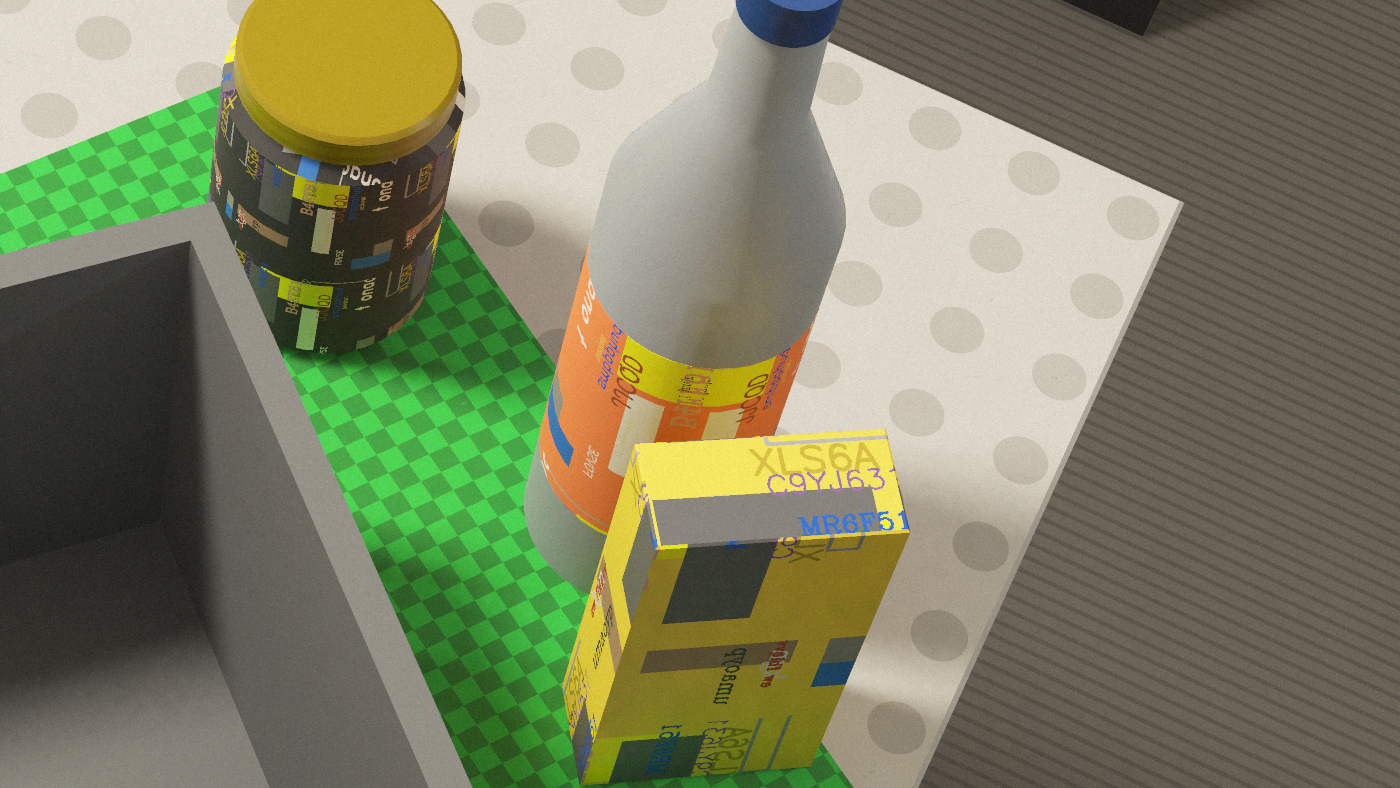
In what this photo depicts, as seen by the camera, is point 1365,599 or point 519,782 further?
point 1365,599

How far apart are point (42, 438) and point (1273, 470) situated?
136.1 cm

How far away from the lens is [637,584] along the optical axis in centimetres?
119.0

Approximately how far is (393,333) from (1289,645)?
1.143m

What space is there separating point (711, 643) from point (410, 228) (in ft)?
0.634

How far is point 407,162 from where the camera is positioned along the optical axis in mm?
1283

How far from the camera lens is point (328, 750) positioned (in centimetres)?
118.5

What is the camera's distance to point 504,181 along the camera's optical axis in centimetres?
142.2

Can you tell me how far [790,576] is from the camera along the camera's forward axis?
119.3 centimetres

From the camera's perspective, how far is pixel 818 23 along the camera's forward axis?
3.628 ft

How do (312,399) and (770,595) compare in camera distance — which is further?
(312,399)

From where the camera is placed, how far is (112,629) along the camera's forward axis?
129.1 cm

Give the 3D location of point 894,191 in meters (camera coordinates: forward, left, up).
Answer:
(1.451, -0.073, 0.076)

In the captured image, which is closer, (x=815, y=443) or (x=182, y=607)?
(x=815, y=443)

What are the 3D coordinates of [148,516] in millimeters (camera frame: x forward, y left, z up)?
(1310, 186, -41)

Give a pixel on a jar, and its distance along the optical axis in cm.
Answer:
(337,162), 127.2 cm

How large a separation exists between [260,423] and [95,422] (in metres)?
0.106

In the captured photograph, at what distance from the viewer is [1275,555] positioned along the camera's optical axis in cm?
243.7
